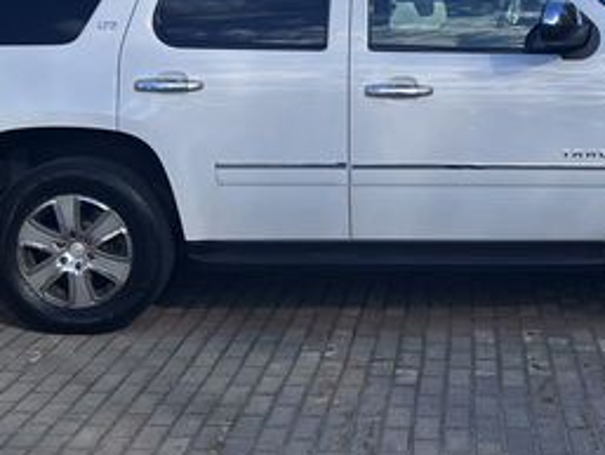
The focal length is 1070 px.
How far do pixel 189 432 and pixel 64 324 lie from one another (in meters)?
1.35

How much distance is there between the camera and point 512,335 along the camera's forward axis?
5.10 metres

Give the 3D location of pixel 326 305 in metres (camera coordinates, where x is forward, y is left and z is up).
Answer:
(5.70, -0.13, -0.40)

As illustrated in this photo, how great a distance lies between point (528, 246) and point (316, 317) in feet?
3.85

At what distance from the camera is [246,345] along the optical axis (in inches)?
202

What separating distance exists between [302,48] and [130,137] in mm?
927

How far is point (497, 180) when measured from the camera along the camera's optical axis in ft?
16.0

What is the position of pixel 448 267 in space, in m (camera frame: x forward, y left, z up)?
(4.98, -0.68, -0.18)

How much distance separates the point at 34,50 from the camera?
201 inches

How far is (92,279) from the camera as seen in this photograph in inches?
208

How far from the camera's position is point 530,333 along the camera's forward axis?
513 centimetres

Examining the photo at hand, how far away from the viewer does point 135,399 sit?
456 centimetres

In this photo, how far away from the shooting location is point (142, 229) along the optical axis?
515 cm

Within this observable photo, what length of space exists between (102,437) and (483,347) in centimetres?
177

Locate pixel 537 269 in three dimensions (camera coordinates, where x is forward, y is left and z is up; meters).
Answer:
(4.95, -1.10, -0.20)

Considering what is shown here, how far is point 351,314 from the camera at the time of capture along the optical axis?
5.53 m

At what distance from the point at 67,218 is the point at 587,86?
253cm

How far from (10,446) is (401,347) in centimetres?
178
